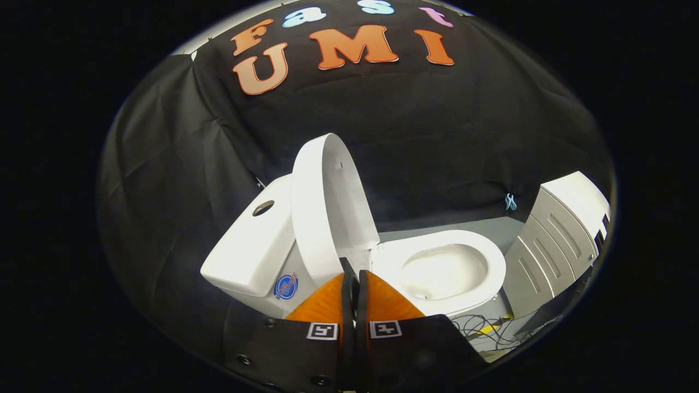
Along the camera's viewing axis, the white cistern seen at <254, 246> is 8.5 inches out.
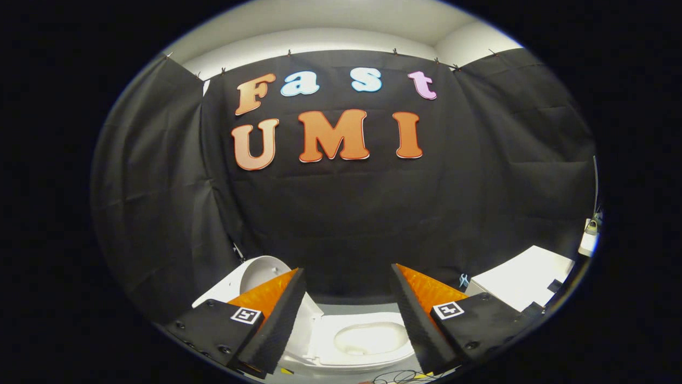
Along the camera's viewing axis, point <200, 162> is 34.4 inches out.
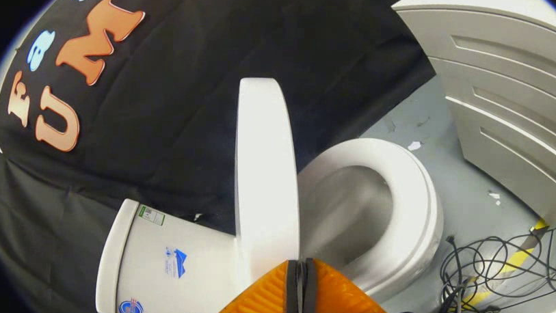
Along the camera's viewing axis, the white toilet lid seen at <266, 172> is 5.5 inches out.
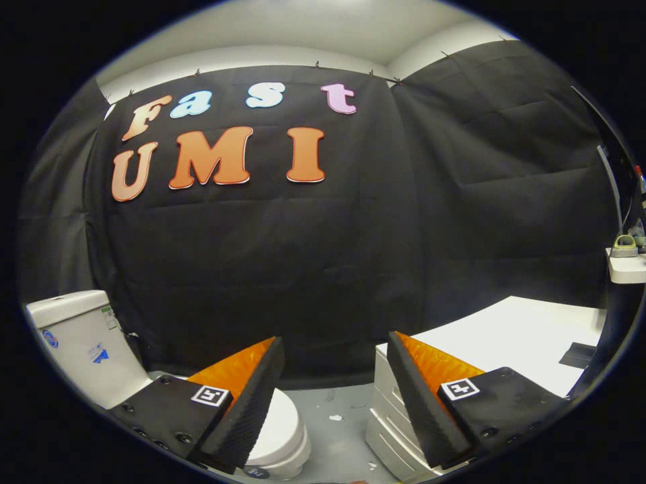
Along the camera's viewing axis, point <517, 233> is 28.0 inches out.
